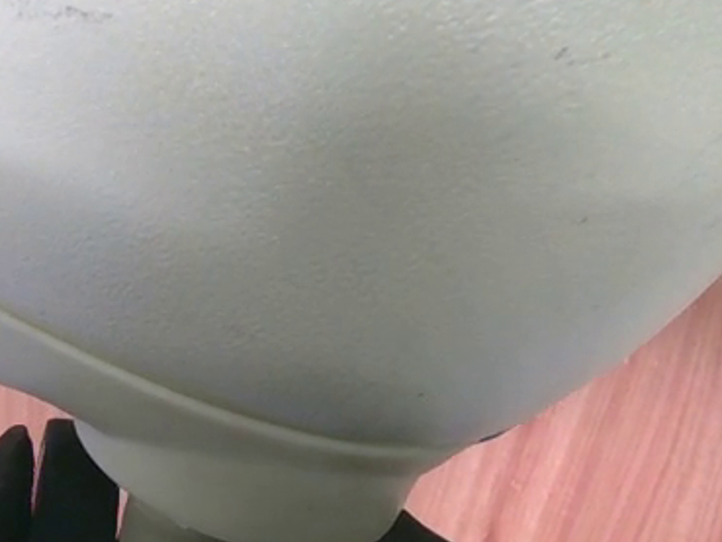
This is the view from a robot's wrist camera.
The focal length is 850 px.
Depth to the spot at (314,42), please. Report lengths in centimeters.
About 7.2 centimetres.

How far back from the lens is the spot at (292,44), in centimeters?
About 7.1 centimetres.

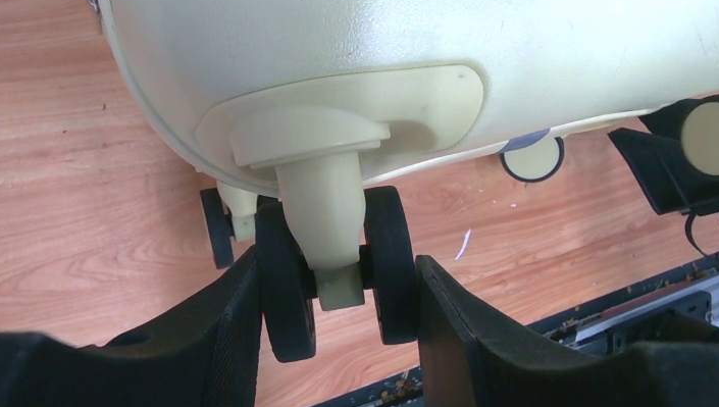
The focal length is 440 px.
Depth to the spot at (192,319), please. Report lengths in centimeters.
About 8.6 centimetres.

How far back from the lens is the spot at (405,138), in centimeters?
About 12.7 centimetres.

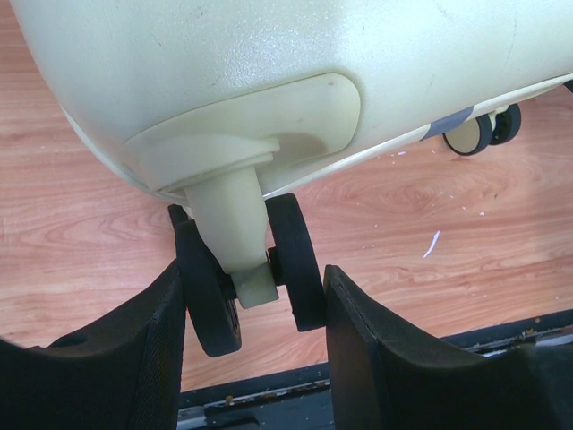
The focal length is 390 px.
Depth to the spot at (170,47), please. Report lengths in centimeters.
About 9.5 centimetres.

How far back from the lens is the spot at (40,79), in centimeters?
About 30.1 centimetres.

